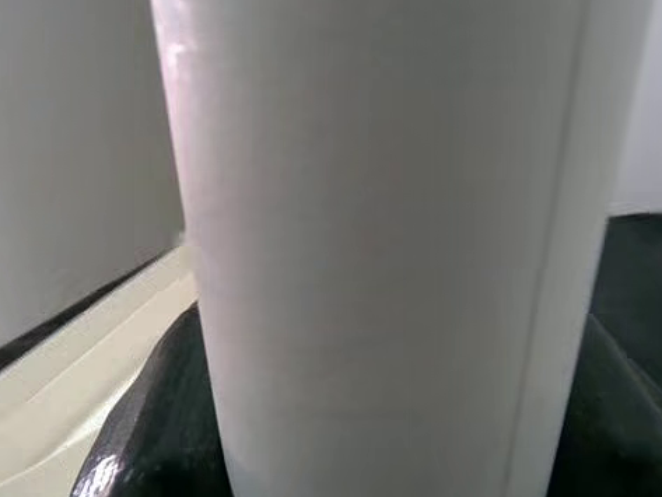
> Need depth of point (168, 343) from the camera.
~6.8 centimeters.
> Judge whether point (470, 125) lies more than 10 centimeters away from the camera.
No.
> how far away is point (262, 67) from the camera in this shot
~5.2 centimeters.
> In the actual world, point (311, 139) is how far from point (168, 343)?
~3.2 centimeters.
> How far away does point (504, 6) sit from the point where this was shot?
~4.7 centimeters.
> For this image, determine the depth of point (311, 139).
~5.3 centimeters.
